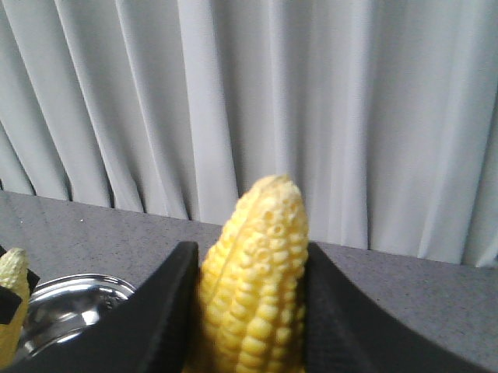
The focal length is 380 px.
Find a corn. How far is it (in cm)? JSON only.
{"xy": [250, 306], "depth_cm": 9.3}
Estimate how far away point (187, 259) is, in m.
0.102
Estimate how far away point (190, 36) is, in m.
0.627
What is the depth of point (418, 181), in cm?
63.9
